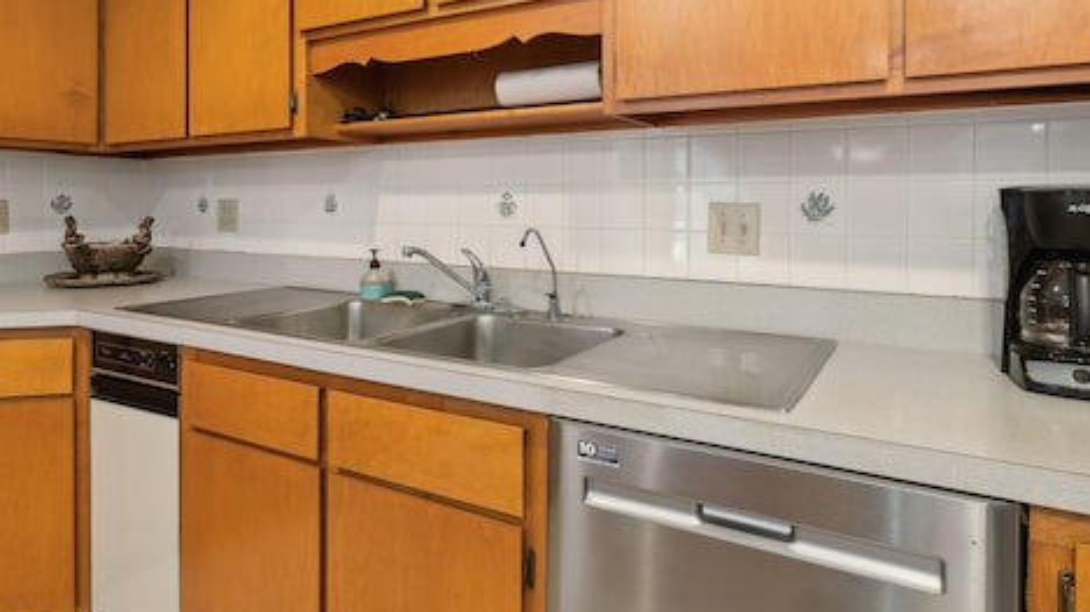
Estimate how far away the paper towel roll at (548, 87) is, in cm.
151.5
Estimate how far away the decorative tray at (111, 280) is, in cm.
214.8
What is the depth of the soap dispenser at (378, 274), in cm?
195.5
